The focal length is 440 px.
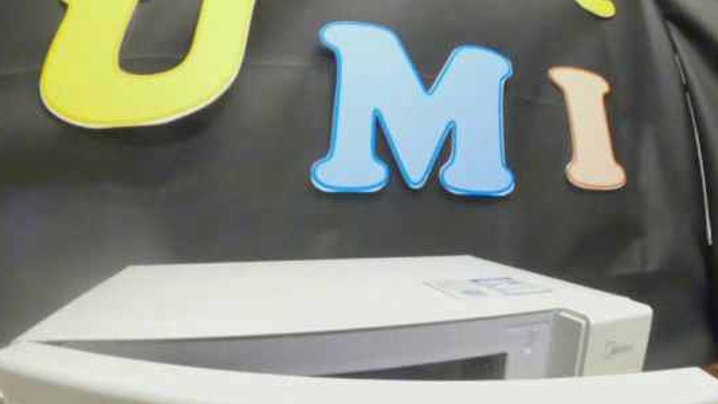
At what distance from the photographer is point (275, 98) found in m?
0.605

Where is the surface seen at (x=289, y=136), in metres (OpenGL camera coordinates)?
(-0.101, 0.109, -0.608)

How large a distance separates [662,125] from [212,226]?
109.8cm

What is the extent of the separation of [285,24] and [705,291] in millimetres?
1198

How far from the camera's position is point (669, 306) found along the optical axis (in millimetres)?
801

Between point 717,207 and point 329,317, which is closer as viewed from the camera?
point 329,317

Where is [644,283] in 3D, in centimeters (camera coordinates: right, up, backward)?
(63.9, -18.6, -79.3)

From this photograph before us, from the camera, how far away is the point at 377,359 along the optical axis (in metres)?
0.236

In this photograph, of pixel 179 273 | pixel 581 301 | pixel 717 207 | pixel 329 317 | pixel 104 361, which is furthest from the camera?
pixel 717 207

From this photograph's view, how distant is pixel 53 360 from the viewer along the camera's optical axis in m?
0.135

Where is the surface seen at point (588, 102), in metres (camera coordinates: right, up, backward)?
(0.501, 0.276, -0.849)

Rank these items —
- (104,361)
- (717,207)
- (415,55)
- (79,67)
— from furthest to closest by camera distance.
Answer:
(717,207) → (415,55) → (79,67) → (104,361)

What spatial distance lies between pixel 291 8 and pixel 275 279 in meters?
0.507

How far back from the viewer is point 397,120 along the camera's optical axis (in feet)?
2.202

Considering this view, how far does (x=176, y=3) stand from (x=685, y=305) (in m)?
1.292

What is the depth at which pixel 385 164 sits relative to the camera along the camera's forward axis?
65.6 centimetres

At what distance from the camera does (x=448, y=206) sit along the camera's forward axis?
2.247ft

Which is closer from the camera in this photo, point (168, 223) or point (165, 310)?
point (165, 310)

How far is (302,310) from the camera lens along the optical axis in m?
0.270

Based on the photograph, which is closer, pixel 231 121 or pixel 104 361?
pixel 104 361

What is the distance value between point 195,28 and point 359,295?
1.717 ft

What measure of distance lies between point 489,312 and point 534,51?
2.517 ft

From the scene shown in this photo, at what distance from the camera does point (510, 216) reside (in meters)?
0.723
